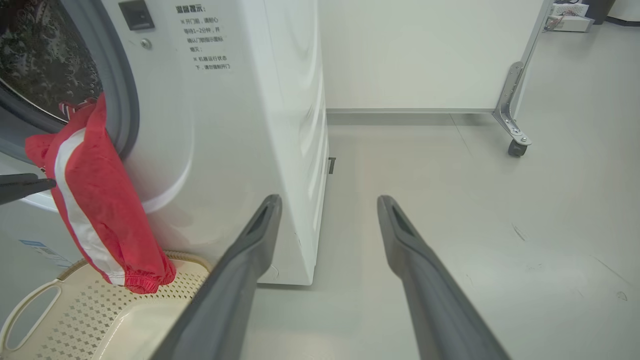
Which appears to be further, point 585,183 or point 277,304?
point 585,183

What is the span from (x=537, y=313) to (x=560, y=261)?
0.461ft

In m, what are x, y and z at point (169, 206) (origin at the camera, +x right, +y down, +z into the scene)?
(-0.191, 0.037, 0.315)

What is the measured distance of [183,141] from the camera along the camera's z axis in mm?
255

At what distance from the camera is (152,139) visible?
268 millimetres

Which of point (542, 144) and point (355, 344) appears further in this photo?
point (542, 144)

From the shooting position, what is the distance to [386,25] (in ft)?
2.18

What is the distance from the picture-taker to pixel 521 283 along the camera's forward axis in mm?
445

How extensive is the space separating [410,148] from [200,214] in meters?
0.66

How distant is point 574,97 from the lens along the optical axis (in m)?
0.94

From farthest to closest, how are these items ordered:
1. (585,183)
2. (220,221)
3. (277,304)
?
(585,183) → (277,304) → (220,221)

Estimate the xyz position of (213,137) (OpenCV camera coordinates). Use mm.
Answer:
(-100, -39, 237)

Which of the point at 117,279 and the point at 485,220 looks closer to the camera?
the point at 117,279

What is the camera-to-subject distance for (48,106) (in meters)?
0.36

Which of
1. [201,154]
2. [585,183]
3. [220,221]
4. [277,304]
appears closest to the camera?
[201,154]

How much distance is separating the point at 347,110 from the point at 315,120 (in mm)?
407

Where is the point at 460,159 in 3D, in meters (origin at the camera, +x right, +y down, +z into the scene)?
(0.422, -0.054, 0.720)

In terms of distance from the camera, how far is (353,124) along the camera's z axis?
907 mm

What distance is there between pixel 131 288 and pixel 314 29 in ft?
1.71

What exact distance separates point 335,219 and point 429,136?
0.46 m

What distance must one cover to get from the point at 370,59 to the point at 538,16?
44.3cm

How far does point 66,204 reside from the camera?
29.0 centimetres

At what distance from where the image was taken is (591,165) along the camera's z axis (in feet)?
2.14
